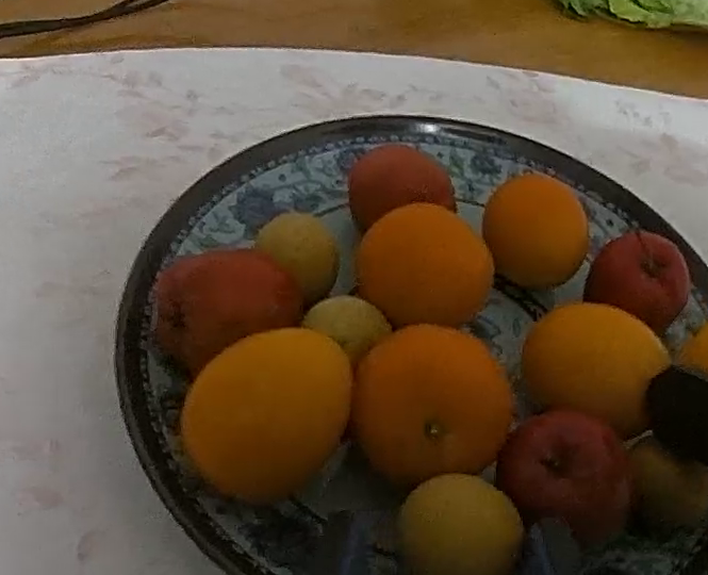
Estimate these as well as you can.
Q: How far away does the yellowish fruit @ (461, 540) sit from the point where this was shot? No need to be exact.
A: 11 cm
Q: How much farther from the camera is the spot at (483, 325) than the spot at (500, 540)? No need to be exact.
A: 7 cm
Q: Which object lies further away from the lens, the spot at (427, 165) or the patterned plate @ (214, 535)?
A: the spot at (427, 165)
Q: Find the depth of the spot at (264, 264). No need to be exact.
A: 15 cm
